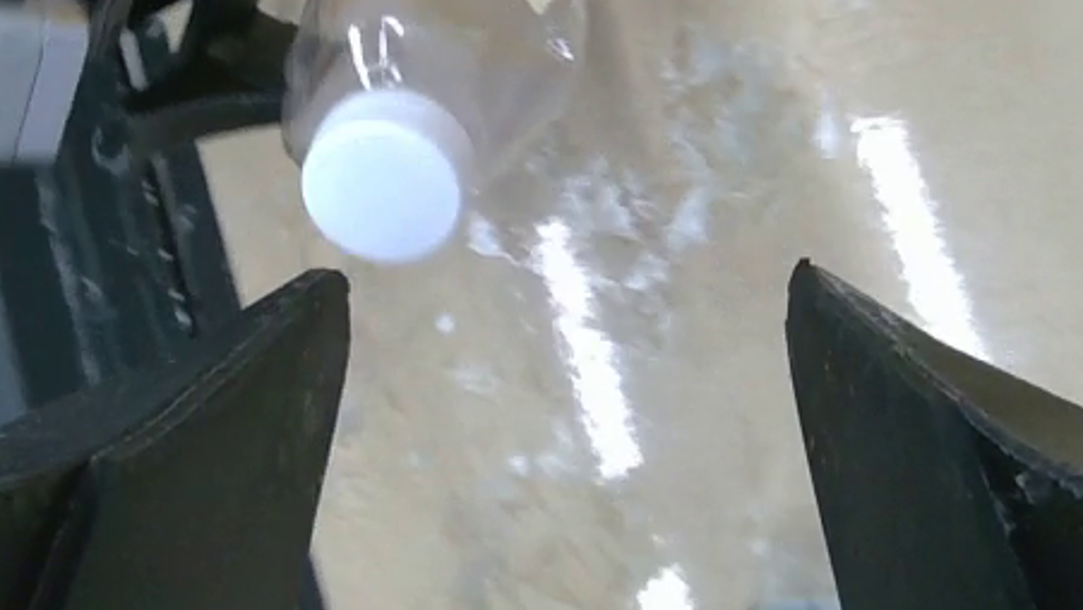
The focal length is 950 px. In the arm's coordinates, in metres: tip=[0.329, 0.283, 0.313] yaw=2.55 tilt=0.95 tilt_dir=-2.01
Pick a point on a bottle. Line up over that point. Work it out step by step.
Bottle: pixel (438, 49)
Spot straight below the gripper: (700, 249)
Offset right in the image ~ -0.054 m
Offset up in the image ~ 0.057 m
Image right, in the arm's axes = (cos(yaw), sin(yaw)) = (cos(2.55), sin(2.55)) = (-0.830, 0.558)
Image up, in the arm's axes = (-sin(yaw), cos(yaw)) = (-0.558, -0.830)
Move = offset right * image right + offset up * image up = -0.054 * (-0.830, 0.558) + 0.057 * (-0.558, -0.830) = (0.013, -0.077) m
New position = tip + move = (0.329, 0.283) + (0.013, -0.077) = (0.342, 0.206) m
Length of the move = sqrt(0.013**2 + (-0.077)**2) = 0.078 m
Lined up already (within 0.02 m)? 0.078 >= 0.02, so no
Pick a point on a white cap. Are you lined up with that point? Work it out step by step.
White cap: pixel (390, 159)
Spot straight below the gripper: (700, 249)
Offset right in the image ~ -0.054 m
Offset up in the image ~ 0.025 m
Image right, in the arm's axes = (cos(yaw), sin(yaw)) = (cos(2.55), sin(2.55)) = (-0.830, 0.558)
Image up, in the arm's axes = (-sin(yaw), cos(yaw)) = (-0.558, -0.830)
Move = offset right * image right + offset up * image up = -0.054 * (-0.830, 0.558) + 0.025 * (-0.558, -0.830) = (0.031, -0.051) m
New position = tip + move = (0.329, 0.283) + (0.031, -0.051) = (0.360, 0.232) m
Length of the move = sqrt(0.031**2 + (-0.051)**2) = 0.060 m
Lined up (within 0.02 m)? 0.060 >= 0.02, so no
